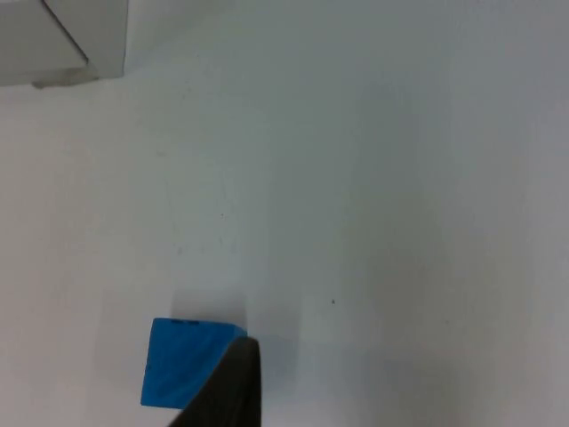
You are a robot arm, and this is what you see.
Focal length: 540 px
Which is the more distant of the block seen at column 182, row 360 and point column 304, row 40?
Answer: point column 304, row 40
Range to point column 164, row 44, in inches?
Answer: 17.1 in
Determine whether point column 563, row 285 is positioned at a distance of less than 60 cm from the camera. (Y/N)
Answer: Y
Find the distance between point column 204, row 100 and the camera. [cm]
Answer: 41.6 cm
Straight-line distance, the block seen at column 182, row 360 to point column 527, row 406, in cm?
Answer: 20.9 cm
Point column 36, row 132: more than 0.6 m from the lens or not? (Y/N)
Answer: N
